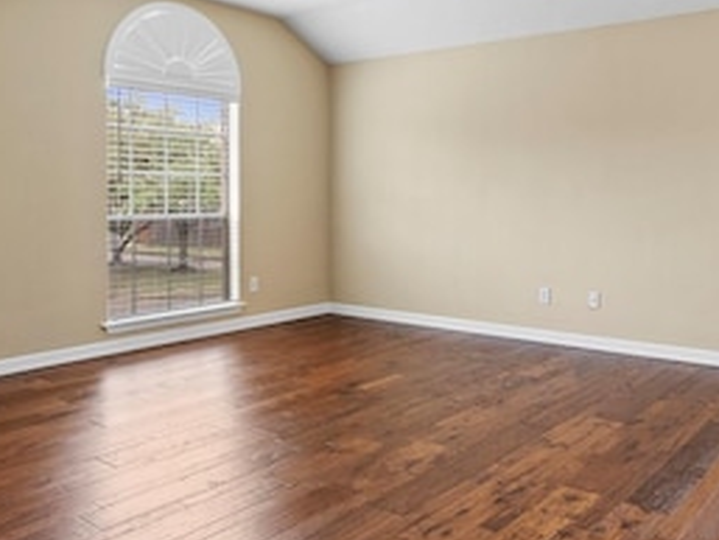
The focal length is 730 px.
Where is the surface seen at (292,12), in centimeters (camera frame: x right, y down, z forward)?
(-59, -232, 637)

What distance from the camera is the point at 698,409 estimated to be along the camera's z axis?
409cm

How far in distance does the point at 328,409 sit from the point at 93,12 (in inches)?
132

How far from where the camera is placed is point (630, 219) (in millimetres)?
5357

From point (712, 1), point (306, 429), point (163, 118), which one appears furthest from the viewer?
point (163, 118)

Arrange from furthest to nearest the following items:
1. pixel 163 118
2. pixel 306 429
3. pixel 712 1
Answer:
pixel 163 118 > pixel 712 1 > pixel 306 429

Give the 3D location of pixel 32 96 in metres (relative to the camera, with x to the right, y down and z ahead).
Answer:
(-2.23, -1.21, 5.08)

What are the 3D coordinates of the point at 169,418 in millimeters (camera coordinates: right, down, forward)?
(-1017, 780, 4175)

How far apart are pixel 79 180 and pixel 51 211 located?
29cm

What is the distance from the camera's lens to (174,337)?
6088mm

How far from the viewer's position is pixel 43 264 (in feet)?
17.3

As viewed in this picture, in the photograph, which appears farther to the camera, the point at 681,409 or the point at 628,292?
the point at 628,292

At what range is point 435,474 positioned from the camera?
10.8 ft

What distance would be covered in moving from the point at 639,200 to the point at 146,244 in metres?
3.80

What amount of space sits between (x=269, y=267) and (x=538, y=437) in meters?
3.63

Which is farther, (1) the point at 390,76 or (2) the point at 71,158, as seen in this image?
(1) the point at 390,76

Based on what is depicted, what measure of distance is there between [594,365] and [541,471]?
6.69 feet

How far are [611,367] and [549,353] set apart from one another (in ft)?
1.87

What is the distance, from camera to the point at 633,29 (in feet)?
17.1

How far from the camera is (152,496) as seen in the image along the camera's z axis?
3.16 meters

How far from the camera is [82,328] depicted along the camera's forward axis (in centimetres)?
555

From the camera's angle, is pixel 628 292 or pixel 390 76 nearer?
pixel 628 292

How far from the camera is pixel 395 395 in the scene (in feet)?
14.8
